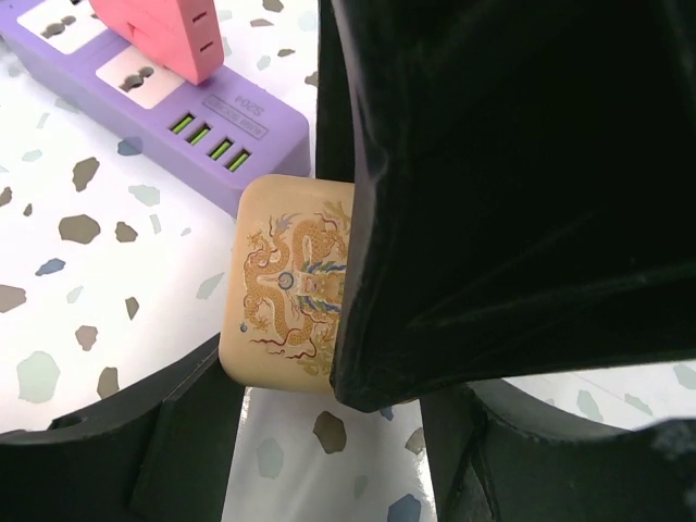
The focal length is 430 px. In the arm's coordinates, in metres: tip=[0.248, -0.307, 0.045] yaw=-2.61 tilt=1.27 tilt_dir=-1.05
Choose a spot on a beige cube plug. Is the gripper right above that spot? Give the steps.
Beige cube plug: at (294, 220)
Going straight down, the gripper lands at: (331, 334)
Error right in the image ≈ -0.010 m
Error up in the image ≈ 0.015 m
Image right, in the arm's axes = (cos(yaw), sin(yaw)) = (cos(-2.61), sin(-2.61)) = (-0.862, -0.507)
Image up, in the arm's axes = (-sin(yaw), cos(yaw)) = (0.507, -0.862)
Move = error right × image right + error up × image up = -0.010 × (-0.862, -0.507) + 0.015 × (0.507, -0.862) = (0.016, -0.008) m
New position = tip + move = (0.248, -0.307) + (0.016, -0.008) = (0.264, -0.315) m
Distance to move = √(0.016² + (-0.008)²) = 0.018 m
Lined up (within 0.02 m)? 0.018 < 0.02, so yes
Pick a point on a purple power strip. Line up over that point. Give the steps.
Purple power strip: at (221, 133)
Going straight down, the gripper lands at: (331, 334)
Error right in the image ≈ -0.049 m
Error up in the image ≈ 0.088 m
Image right, in the arm's axes = (cos(yaw), sin(yaw)) = (cos(-2.61), sin(-2.61)) = (-0.862, -0.507)
Image up, in the arm's axes = (-sin(yaw), cos(yaw)) = (0.507, -0.862)
Move = error right × image right + error up × image up = -0.049 × (-0.862, -0.507) + 0.088 × (0.507, -0.862) = (0.087, -0.051) m
New position = tip + move = (0.248, -0.307) + (0.087, -0.051) = (0.335, -0.358) m
Distance to move = √(0.087² + (-0.051)²) = 0.101 m
Lined up to begin with (within 0.02 m)? 0.101 ≥ 0.02, so no
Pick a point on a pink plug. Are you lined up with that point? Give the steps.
Pink plug: at (175, 33)
Going straight down, the gripper lands at: (331, 334)
Error right in the image ≈ -0.063 m
Error up in the image ≈ 0.109 m
Image right, in the arm's axes = (cos(yaw), sin(yaw)) = (cos(-2.61), sin(-2.61)) = (-0.862, -0.507)
Image up, in the arm's axes = (-sin(yaw), cos(yaw)) = (0.507, -0.862)
Move = error right × image right + error up × image up = -0.063 × (-0.862, -0.507) + 0.109 × (0.507, -0.862) = (0.110, -0.062) m
New position = tip + move = (0.248, -0.307) + (0.110, -0.062) = (0.358, -0.369) m
Distance to move = √(0.110² + (-0.062)²) = 0.126 m
Lined up (within 0.02 m)? 0.126 ≥ 0.02, so no
